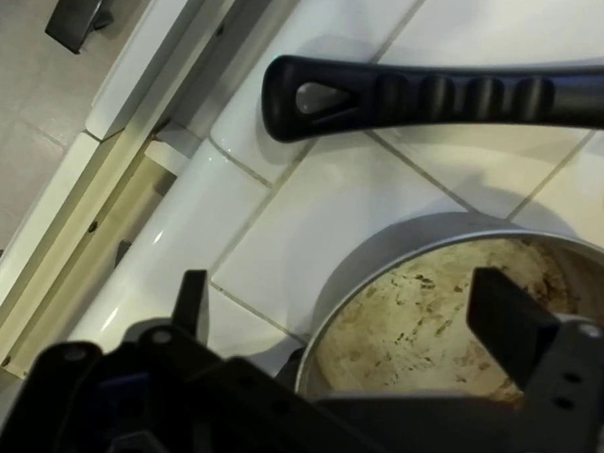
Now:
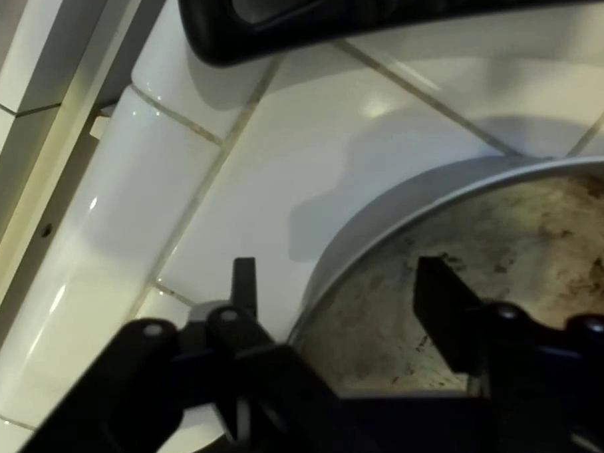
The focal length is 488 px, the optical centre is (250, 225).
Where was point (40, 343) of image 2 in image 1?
[115, 320]
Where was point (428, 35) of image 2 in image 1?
[422, 128]
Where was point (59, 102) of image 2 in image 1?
[123, 127]
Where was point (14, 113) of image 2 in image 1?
[100, 140]
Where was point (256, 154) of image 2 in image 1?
[295, 196]
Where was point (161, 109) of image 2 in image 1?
[230, 159]
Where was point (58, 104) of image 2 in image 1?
[122, 129]
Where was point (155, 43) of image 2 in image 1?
[232, 114]
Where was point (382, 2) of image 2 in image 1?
[395, 113]
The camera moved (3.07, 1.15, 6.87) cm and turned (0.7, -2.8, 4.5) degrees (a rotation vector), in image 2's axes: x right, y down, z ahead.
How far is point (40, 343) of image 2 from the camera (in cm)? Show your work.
Match in image 1: (115, 320)
Lens distortion: small
With the camera's turn undone = (115, 320) rotated by (-0.7, 2.8, -4.5) degrees = (148, 334)
Disparity in x = 148 - 40 = 108 px
Pixels from centre = 148 - 250 = -102 px
Depth = (focal length * move right - pixels from centre * move ahead) / disparity = (488 * 3.07 - (-102) * 6.87) / 108 = (1498.16 - (-700.74)) / 108 = 2198.9 / 108 = 20.4 cm
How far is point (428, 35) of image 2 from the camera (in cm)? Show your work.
Match in image 1: (422, 128)
Lens distortion: small
With the camera's turn undone = (422, 128) rotated by (-0.7, 2.8, -4.5) degrees = (441, 118)
Disparity in y = 118 - 35 = 83 px
Pixels from centre = 118 - 225 = -107 px
Depth = (focal length * move down - pixels from centre * move ahead) / disparity = (488 * 1.15 - (-107) * 6.87) / 83 = (561.2 - (-735.09)) / 83 = 1296.29 / 83 = 15.6 cm
